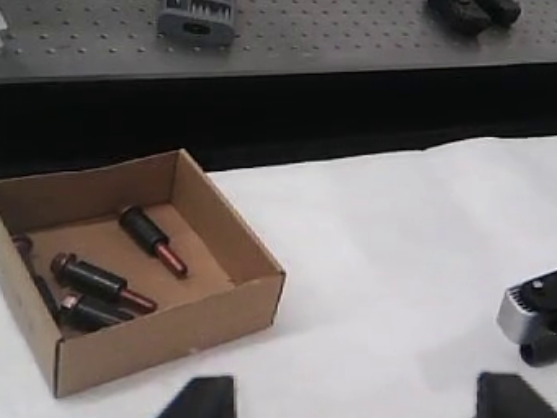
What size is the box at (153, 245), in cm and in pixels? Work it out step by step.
True size ≈ 15.4 cm
Endpoints: (4, 296), (239, 216)
Size in pixels = sqrt((239 - 4)^2 + (296 - 216)^2) = 248 px
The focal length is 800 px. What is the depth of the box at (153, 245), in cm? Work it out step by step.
Depth = focal length * true size / size in pixels = 800 * 15.4 / 248 = 49.7 cm
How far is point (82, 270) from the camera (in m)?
0.519
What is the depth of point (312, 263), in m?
0.609
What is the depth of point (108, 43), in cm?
68.0
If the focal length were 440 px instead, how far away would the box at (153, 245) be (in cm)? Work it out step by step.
Depth = focal length * true size / size in pixels = 440 * 15.4 / 248 = 27.3 cm
